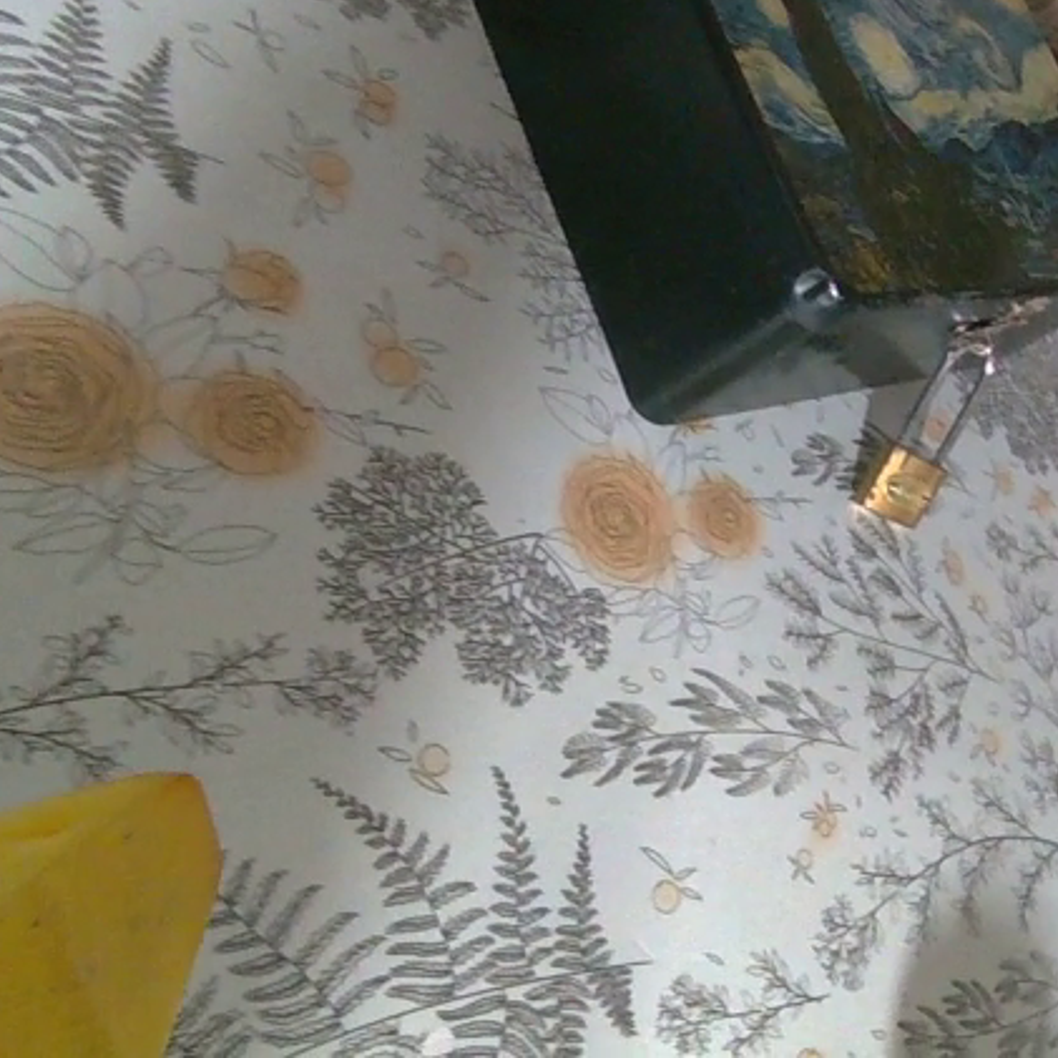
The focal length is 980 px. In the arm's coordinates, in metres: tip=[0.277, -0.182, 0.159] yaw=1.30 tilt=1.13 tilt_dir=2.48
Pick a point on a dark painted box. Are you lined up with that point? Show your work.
Dark painted box: pixel (818, 104)
Spot straight below the gripper: (232, 926)
Offset right in the picture: about 0.089 m
Offset up in the picture: about 0.214 m
Picture right, in the arm's axes = (cos(yaw), sin(yaw)) = (cos(1.30), sin(1.30)) = (0.267, 0.964)
Picture up, in the arm's axes = (-sin(yaw), cos(yaw)) = (-0.964, 0.267)
Move = offset right * picture right + offset up * picture up = 0.089 * (0.267, 0.964) + 0.214 * (-0.964, 0.267) = (-0.183, 0.143) m
Goal = tip + move = (0.277, -0.182) + (-0.183, 0.143) = (0.094, -0.039) m
Distance to move = sqrt((-0.183)^2 + 0.143^2) = 0.232 m
Lined up (within 0.02 m)? 0.232 >= 0.02, so no
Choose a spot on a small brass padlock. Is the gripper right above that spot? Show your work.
Small brass padlock: pixel (908, 473)
Spot straight below the gripper: (232, 926)
Offset right in the picture: about 0.195 m
Offset up in the picture: about 0.158 m
Picture right, in the arm's axes = (cos(yaw), sin(yaw)) = (cos(1.30), sin(1.30)) = (0.267, 0.964)
Picture up, in the arm's axes = (-sin(yaw), cos(yaw)) = (-0.964, 0.267)
Move = offset right * picture right + offset up * picture up = 0.195 * (0.267, 0.964) + 0.158 * (-0.964, 0.267) = (-0.100, 0.230) m
Goal = tip + move = (0.277, -0.182) + (-0.100, 0.230) = (0.177, 0.048) m
Distance to move = sqrt((-0.100)^2 + 0.230^2) = 0.251 m
Lined up (within 0.02 m)? 0.251 >= 0.02, so no
